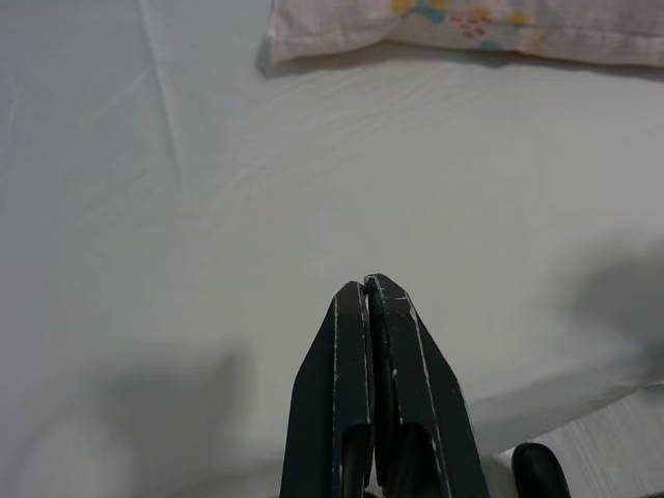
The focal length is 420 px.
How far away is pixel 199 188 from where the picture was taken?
0.362 meters

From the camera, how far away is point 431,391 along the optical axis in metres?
0.069

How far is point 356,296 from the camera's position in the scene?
0.094 metres

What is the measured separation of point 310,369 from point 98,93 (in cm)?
47.1

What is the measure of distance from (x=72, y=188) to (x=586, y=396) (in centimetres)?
45.6

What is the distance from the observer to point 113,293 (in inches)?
13.29

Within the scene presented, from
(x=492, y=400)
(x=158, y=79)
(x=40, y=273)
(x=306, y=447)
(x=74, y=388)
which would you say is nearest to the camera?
(x=306, y=447)

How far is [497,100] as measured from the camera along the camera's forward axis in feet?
1.131

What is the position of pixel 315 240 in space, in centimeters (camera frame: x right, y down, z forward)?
(-1.4, -0.8, 32.7)

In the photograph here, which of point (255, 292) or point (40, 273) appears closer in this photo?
point (255, 292)

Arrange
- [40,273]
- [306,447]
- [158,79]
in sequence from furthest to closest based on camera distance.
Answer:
1. [158,79]
2. [40,273]
3. [306,447]

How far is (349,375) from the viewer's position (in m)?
0.072

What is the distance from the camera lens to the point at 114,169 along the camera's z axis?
0.390 metres

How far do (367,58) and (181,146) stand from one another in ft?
0.614

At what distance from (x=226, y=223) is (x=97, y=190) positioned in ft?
0.456

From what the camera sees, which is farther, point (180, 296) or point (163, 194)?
point (163, 194)

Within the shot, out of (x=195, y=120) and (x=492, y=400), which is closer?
(x=492, y=400)

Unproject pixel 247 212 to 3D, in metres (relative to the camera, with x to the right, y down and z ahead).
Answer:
(-0.071, -0.031, 0.345)

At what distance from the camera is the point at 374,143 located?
349mm

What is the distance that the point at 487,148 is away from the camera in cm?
33.4

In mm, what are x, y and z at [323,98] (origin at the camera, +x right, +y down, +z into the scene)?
(-10, -135, 373)

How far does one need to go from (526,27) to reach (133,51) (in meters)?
0.392

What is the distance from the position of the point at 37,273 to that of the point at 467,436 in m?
0.402
